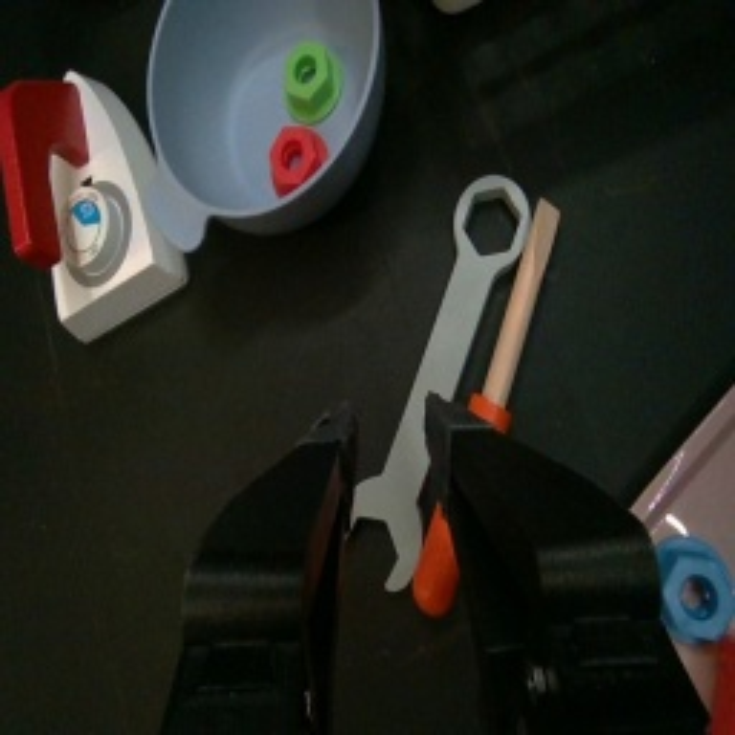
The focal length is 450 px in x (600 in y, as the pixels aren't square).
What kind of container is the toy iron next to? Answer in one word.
Bowl
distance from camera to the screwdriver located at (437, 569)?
21.0 centimeters
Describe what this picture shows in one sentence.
A black gripper reaches over a dark surface holding a grey toy wrench, a toy screwdriver with an orange handle, a red and white toy iron, a blue-grey bowl with green and red toy nuts inside, and a pale pink tray with a blue toy nut.
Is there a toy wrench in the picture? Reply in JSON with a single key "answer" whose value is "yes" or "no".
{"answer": "yes"}
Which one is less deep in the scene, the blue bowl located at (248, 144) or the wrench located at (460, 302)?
the wrench
